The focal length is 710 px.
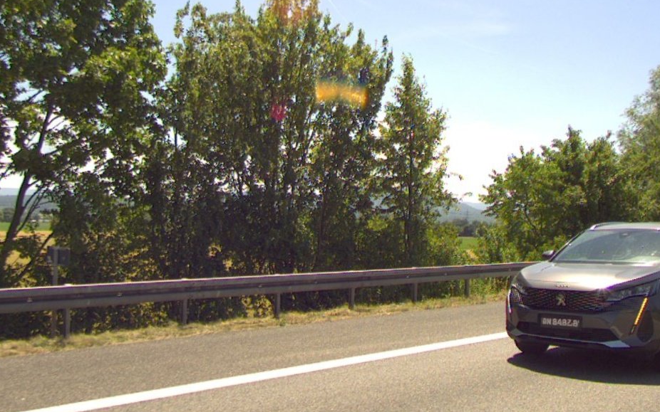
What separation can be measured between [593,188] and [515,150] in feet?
10.2

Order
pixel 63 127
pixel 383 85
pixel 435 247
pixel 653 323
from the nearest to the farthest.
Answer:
pixel 653 323 < pixel 63 127 < pixel 383 85 < pixel 435 247

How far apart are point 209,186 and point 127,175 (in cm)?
357

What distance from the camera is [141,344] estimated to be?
895 centimetres

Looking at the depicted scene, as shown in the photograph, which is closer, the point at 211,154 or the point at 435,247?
the point at 211,154

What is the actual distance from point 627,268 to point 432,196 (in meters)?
13.1

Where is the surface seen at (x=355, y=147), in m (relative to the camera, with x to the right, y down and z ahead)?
(0.65, -1.51, 19.33)

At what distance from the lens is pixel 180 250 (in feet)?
46.7

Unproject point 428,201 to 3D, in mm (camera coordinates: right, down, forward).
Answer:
(2755, -129, 20516)

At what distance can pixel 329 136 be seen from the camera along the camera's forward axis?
64.3ft

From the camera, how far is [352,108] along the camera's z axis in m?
17.3

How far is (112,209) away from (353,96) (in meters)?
7.16

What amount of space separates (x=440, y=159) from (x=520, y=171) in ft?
20.8

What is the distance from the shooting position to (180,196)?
1445 cm

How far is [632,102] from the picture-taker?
40566 millimetres

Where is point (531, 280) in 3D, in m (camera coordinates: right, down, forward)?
(2.47, 0.90, 9.04)

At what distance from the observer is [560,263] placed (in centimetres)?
868

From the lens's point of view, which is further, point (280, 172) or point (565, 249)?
point (280, 172)

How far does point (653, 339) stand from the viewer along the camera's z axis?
7755 mm

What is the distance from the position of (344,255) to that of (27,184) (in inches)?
310

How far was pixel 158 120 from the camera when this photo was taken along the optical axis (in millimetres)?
14927

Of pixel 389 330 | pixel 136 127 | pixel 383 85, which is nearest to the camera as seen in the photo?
pixel 389 330

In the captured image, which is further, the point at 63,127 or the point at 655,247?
the point at 63,127
